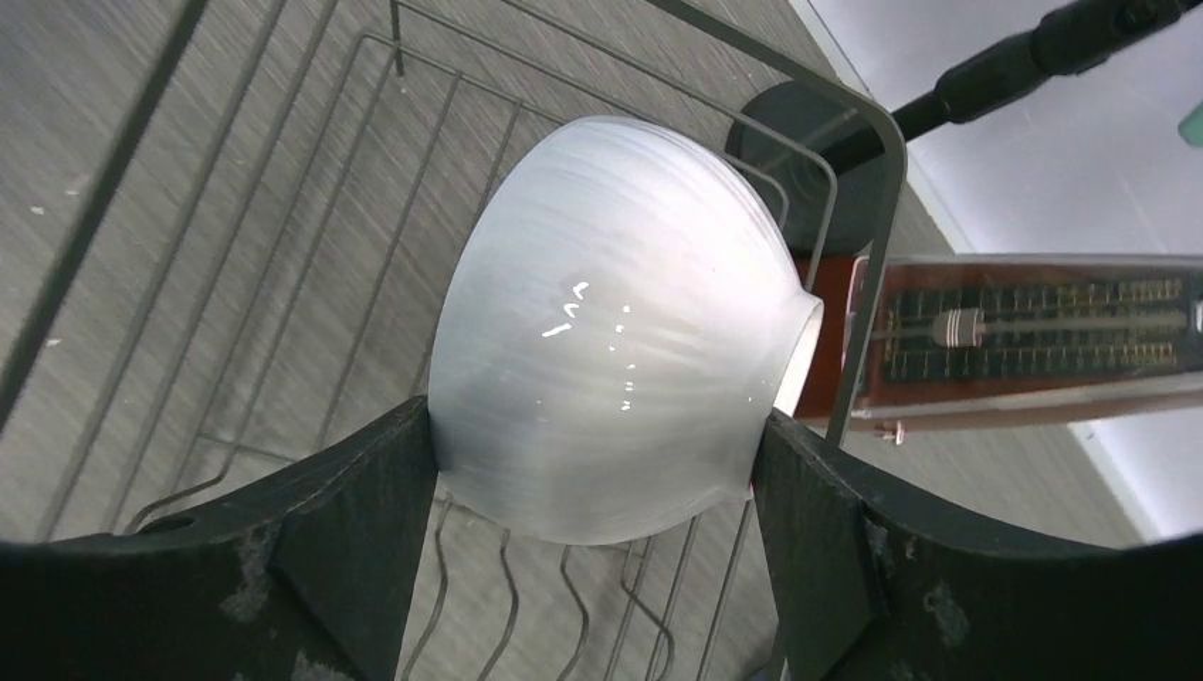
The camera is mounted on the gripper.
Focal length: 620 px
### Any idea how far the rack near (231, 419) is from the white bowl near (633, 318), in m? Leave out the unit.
0.234

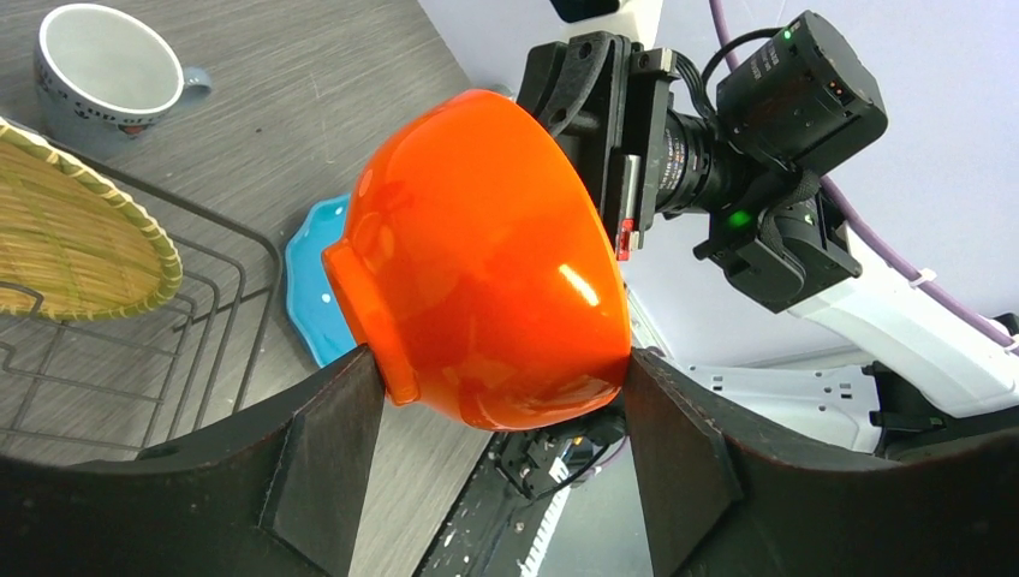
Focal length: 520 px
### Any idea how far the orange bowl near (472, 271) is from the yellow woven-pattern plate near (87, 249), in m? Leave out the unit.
0.246

